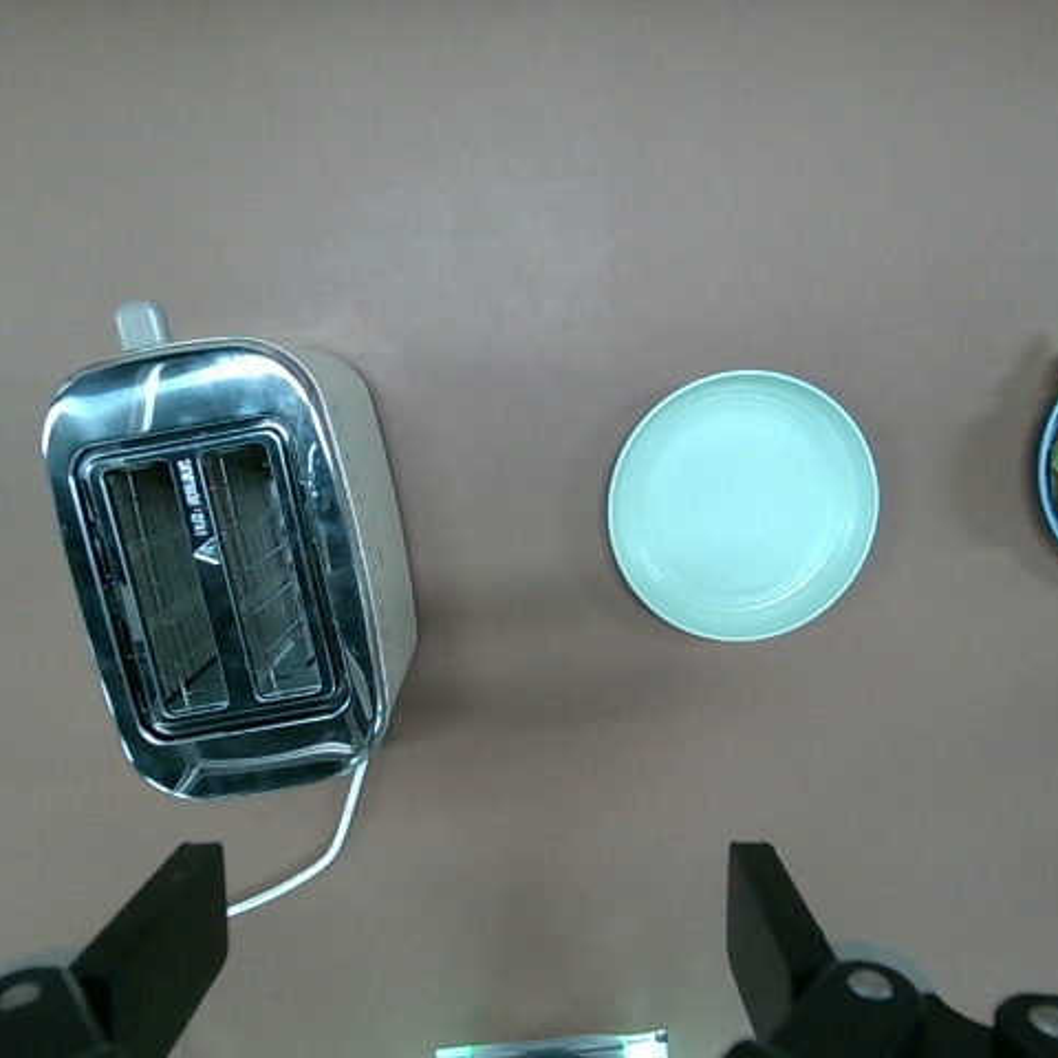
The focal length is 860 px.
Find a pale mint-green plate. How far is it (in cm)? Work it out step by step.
Location: (743, 486)
Opposite edges: (609, 505), (878, 505)
Size in the image = 878 - 609 = 269 px
True size: about 19.8 cm
Distance from the camera = focal length * true size / size in the image = 860 * 19.8 / 269 = 63.3 cm
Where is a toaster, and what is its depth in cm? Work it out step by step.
Location: (221, 468)
Opposite edges: (189, 342), (287, 785)
Size in the image = sqrt((287 - 189)^2 + (785 - 342)^2) = 454 px
True size: about 24.2 cm
Distance from the camera = focal length * true size / size in the image = 860 * 24.2 / 454 = 45.8 cm
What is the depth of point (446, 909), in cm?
69.1
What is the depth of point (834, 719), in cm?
67.3
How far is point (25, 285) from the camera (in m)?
0.596
